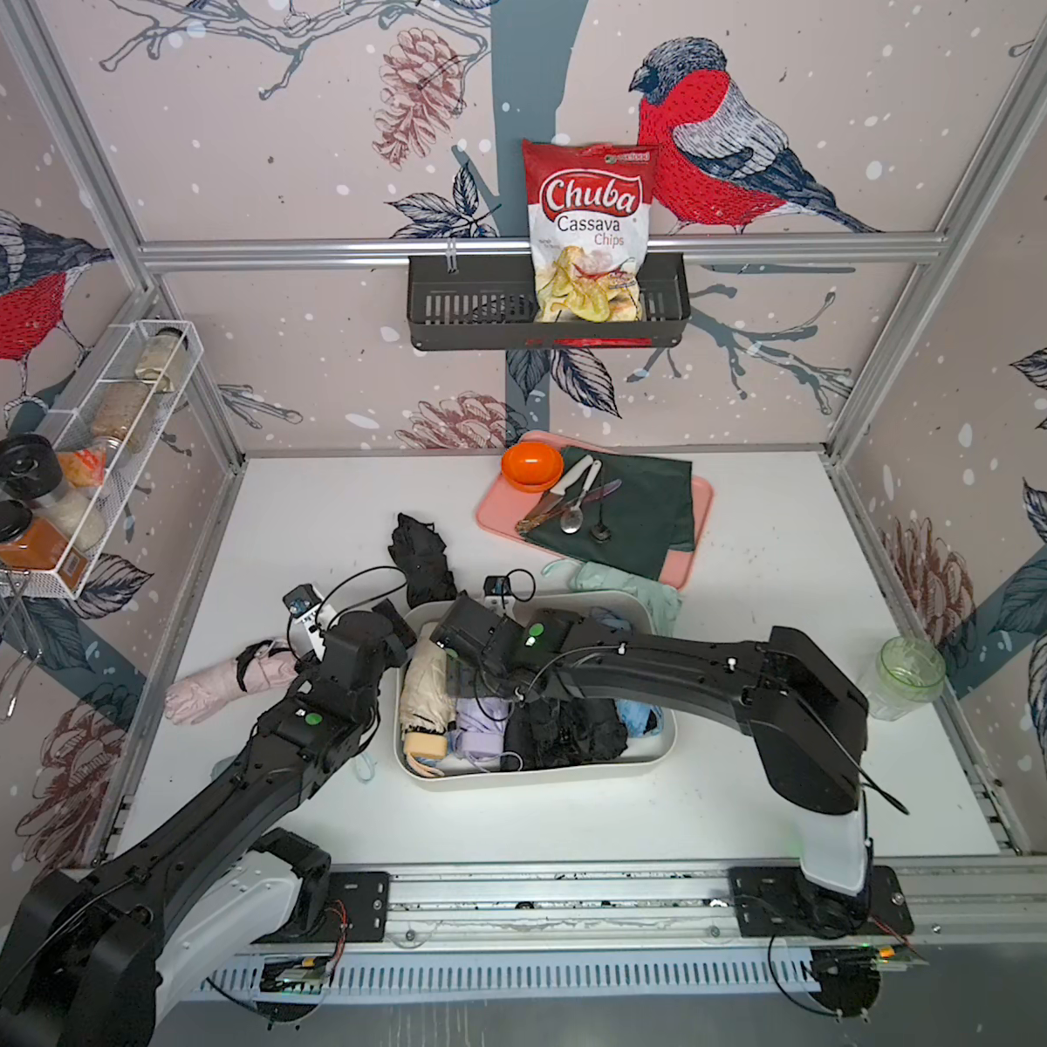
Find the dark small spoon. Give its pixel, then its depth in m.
(602, 534), 1.080 m
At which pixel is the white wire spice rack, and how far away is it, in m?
(106, 437), 0.765 m
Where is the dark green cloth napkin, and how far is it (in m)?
(627, 512), 1.119 m
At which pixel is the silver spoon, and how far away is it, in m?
(572, 519), 1.121 m
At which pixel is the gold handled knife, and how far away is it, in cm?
(550, 500), 115.6 cm
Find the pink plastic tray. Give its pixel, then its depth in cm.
(560, 445), 122.9 cm
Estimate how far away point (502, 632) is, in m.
0.666
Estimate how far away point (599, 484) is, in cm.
117.0
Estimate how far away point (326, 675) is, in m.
0.638
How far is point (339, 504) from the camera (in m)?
1.154
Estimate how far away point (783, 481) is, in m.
1.188
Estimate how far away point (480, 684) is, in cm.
76.5
